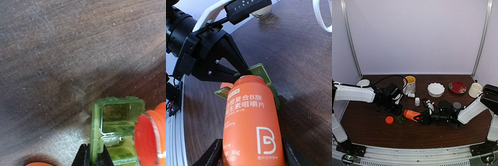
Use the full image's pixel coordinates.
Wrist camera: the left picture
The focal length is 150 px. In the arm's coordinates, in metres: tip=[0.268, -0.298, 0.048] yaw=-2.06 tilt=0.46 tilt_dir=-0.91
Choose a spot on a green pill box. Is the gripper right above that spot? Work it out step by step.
Green pill box: pixel (118, 126)
Spot straight below the gripper: (92, 150)
Offset right in the picture ≈ 0.019 m
Offset up in the picture ≈ 0.015 m
Picture right, in the arm's axes = (cos(yaw), sin(yaw)) = (cos(-2.06), sin(-2.06)) = (-0.470, -0.883)
Picture up, in the arm's axes = (-sin(yaw), cos(yaw)) = (0.883, -0.470)
Move = offset right × picture right + offset up × picture up = 0.019 × (-0.470, -0.883) + 0.015 × (0.883, -0.470) = (0.004, -0.024) m
New position = tip + move = (0.268, -0.298) + (0.004, -0.024) = (0.272, -0.322) m
Distance to move = √(0.004² + (-0.024)²) = 0.024 m
Lined up (within 0.02 m)? 0.024 ≥ 0.02, so no
